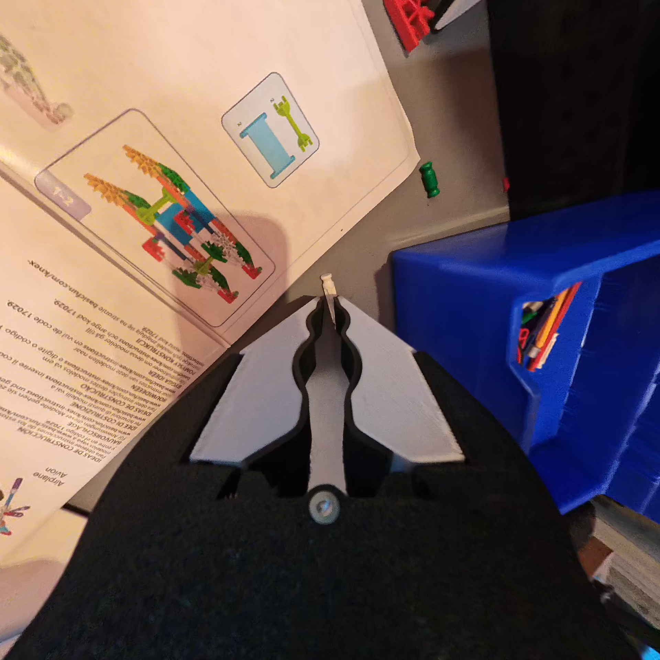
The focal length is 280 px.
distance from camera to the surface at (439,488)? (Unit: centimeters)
about 5.8 cm
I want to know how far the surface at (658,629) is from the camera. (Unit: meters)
about 1.370 m
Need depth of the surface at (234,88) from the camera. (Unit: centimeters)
about 10.5 cm
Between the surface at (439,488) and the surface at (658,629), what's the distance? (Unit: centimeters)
about 253.0 cm
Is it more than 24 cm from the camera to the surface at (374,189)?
no
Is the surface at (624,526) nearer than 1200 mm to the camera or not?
no
